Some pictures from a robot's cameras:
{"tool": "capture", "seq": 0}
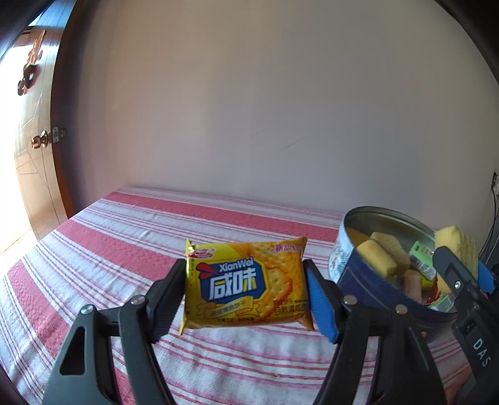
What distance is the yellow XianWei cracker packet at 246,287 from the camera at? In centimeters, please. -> 9.4
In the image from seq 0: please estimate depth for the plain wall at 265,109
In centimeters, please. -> 36.0
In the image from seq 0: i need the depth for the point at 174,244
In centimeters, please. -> 25.8
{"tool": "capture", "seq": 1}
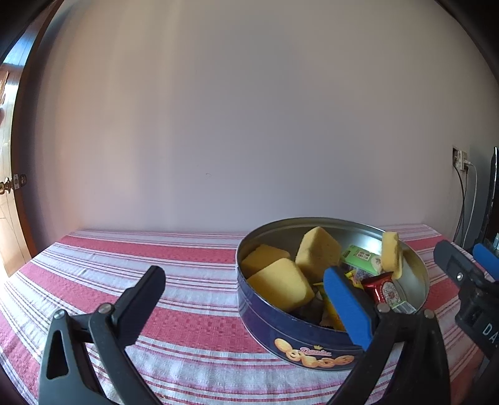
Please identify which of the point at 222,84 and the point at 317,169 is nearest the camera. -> point at 222,84
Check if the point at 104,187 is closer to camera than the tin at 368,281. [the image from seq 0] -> nope
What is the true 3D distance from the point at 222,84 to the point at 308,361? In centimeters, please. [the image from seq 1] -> 48.4
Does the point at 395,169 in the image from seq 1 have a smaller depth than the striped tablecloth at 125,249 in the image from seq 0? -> nope
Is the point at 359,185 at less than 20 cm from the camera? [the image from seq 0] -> nope
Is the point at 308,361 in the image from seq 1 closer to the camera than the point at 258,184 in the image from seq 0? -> yep
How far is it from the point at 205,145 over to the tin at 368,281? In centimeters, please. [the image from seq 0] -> 40.7
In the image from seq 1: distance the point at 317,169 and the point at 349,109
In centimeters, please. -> 17.7
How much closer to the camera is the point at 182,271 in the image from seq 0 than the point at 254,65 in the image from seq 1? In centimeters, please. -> 23.6
